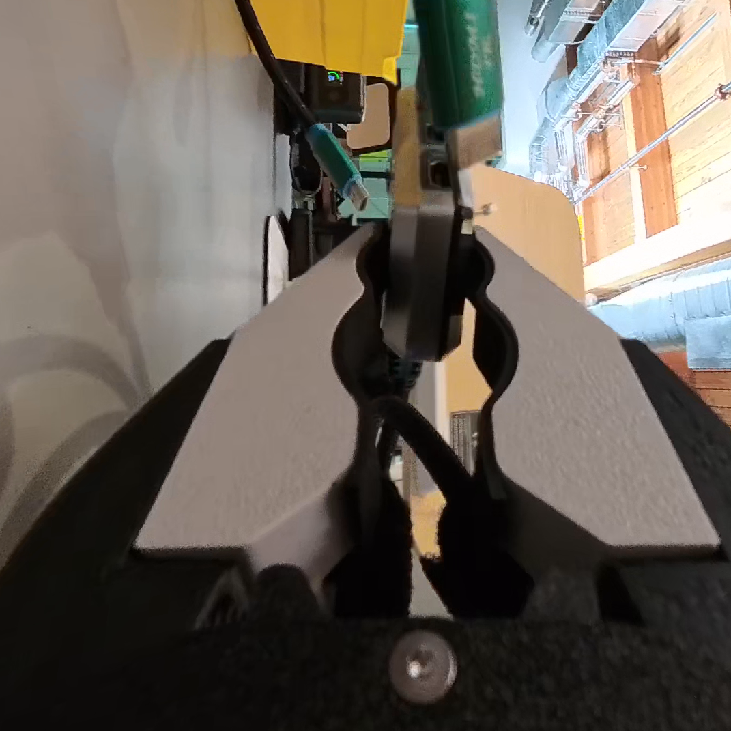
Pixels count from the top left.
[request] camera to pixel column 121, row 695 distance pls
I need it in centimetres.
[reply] The camera is 5.6 centimeters from pixel column 121, row 695.
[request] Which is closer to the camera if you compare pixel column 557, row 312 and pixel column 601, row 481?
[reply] That's pixel column 601, row 481.
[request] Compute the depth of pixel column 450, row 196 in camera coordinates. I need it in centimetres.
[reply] I'd say 10.8 centimeters.
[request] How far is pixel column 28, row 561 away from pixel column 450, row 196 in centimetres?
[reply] Approximately 8.7 centimeters.
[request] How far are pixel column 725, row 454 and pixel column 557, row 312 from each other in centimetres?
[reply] 3.6 centimeters
